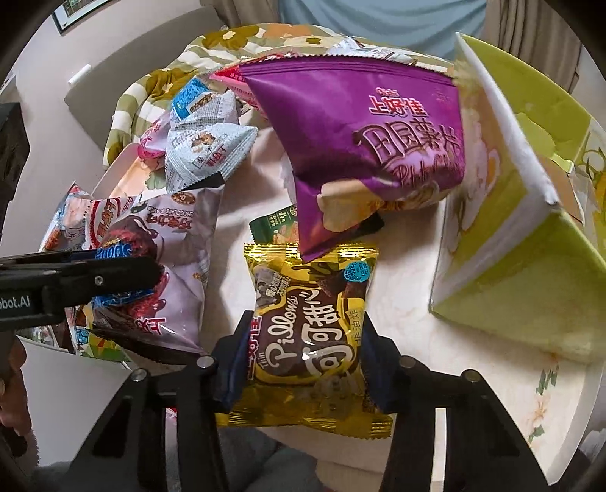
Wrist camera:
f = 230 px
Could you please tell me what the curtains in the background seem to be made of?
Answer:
They seem to be made of fabric.
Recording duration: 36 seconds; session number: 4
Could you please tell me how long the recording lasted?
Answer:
36 seconds
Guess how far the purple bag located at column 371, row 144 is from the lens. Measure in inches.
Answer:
3 in
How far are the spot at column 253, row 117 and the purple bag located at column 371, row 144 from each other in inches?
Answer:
9 in
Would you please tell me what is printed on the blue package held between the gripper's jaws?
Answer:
The package between the jaws is actually brown and yellow, and it has the word "Pillons" and some Chinese characters printed on it.
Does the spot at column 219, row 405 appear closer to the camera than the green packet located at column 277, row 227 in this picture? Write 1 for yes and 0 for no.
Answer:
1
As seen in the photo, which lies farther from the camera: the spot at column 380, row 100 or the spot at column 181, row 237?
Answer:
the spot at column 181, row 237
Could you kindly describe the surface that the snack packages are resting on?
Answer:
They are on a pale, off-white surface with a small floral decoration near its edge.
